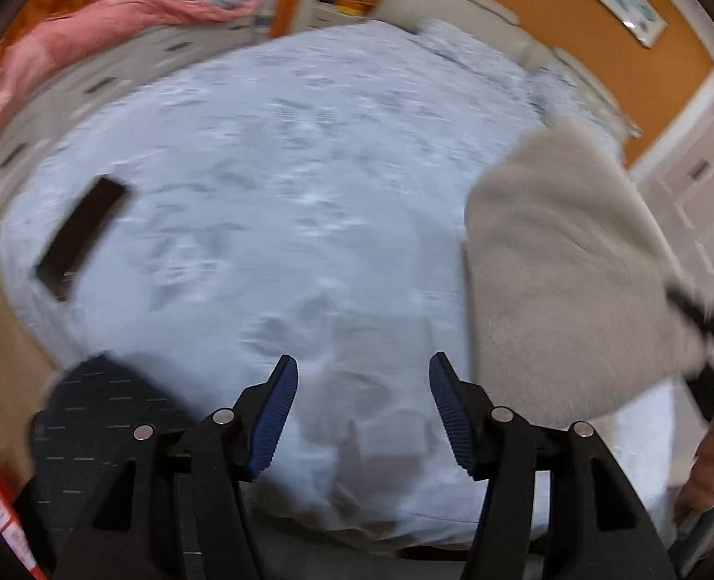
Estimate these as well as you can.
**What's the camera's distance to the spot at pixel (x=301, y=67)?**
53.5 cm

**From the camera's viewpoint, is the spot at pixel (x=248, y=429) closer in than the spot at pixel (x=520, y=88)? (Y/N)**
Y

**Between the spot at pixel (x=466, y=324) and the spot at pixel (x=248, y=429), what's the distance?**
30.7 cm

**Could you estimate how far the spot at pixel (x=202, y=206) is from the camera?**
29.1 cm

**Would you say the spot at pixel (x=466, y=324) sits under 64 cm away from the camera? (Y/N)**
Y

